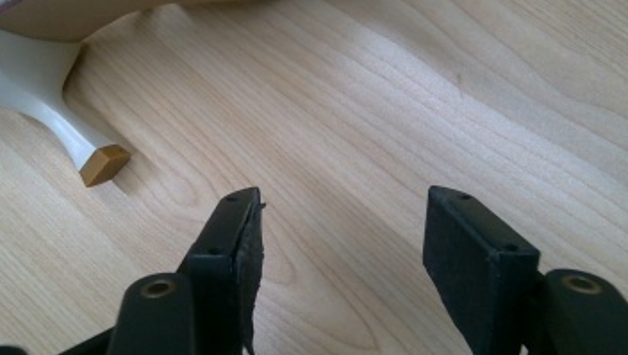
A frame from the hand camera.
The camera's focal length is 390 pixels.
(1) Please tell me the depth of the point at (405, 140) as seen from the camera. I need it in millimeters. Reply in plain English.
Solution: The image puts the point at (405, 140) at a depth of 155 mm.
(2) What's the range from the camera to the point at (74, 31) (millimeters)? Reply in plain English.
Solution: In this image, the depth of the point at (74, 31) is roughly 143 mm.
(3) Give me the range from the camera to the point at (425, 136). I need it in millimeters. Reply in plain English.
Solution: The point at (425, 136) sits 154 mm from the camera.
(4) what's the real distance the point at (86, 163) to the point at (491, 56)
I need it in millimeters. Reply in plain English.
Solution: A string stretched from the point at (86, 163) to the point at (491, 56) would measure 163 mm.
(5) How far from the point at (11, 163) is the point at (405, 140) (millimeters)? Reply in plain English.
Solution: The point at (11, 163) lies at a distance from the point at (405, 140) of about 167 mm.
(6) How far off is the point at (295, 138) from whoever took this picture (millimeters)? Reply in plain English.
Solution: The camera sees the point at (295, 138) at a depth of 158 mm.
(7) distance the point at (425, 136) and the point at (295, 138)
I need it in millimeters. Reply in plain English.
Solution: A straight line from the point at (425, 136) to the point at (295, 138) would be 52 mm long.
